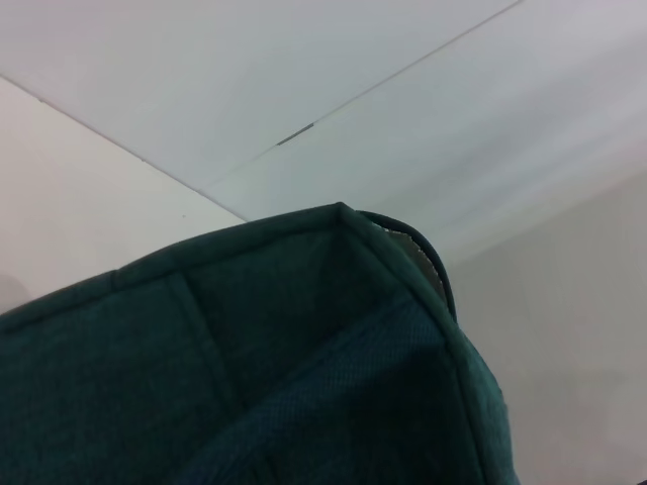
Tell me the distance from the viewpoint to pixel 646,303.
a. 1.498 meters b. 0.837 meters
a
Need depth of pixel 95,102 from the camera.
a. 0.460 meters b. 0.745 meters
a
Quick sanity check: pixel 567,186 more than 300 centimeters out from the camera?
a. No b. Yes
a
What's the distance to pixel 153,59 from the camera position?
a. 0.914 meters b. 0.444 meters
b
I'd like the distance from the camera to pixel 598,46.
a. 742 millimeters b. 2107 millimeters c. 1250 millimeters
a
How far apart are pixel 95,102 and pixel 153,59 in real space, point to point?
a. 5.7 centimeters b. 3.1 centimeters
a
